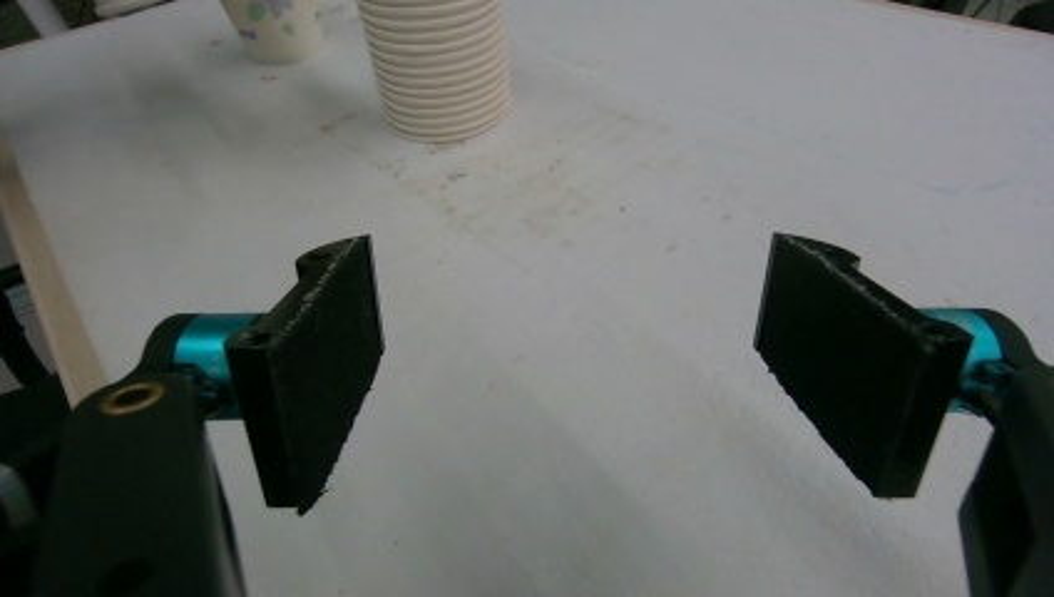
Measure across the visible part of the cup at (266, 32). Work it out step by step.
Physical size ≈ 5.2 cm
Endpoints: (237, 32), (319, 32)
Size in the image = 319 - 237 = 82 px
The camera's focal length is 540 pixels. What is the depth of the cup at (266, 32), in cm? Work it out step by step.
Distance = focal length · physical size / size in the image = 540 · 5.2 / 82 = 34.2 cm
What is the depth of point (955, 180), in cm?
23.9
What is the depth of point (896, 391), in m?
0.074
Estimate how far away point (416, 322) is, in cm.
20.1
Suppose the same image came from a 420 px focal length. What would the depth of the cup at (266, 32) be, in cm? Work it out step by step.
Distance = focal length · physical size / size in the image = 420 · 5.2 / 82 = 26.6 cm
